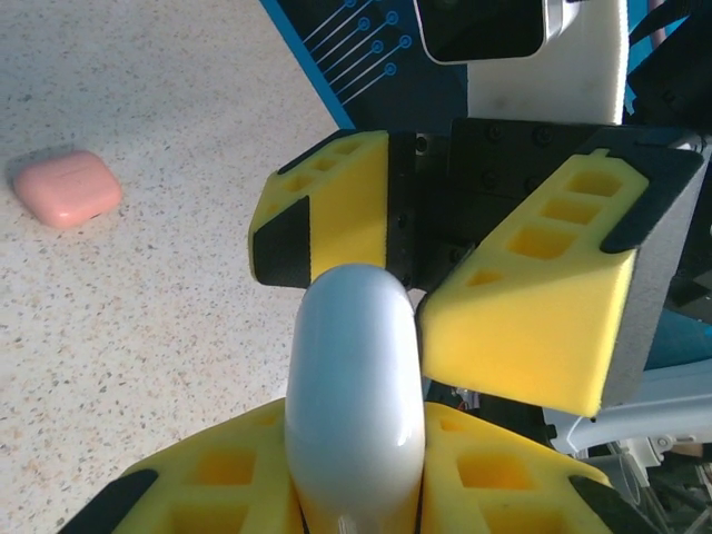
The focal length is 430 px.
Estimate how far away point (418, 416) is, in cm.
6.1
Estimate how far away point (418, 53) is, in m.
0.620
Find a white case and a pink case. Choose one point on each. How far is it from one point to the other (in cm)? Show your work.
White case: at (356, 377), depth ~ 5.8 cm
Pink case: at (68, 188), depth ~ 27.5 cm
Difference in the image plane ~ 19.5 cm
Depth difference = 27.5 - 5.8 = 21.7 cm
Distance = sqrt(difference in the image plane**2 + depth difference**2) = sqrt(19.5**2 + 21.7**2) = 29.2 cm
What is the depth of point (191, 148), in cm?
40.0
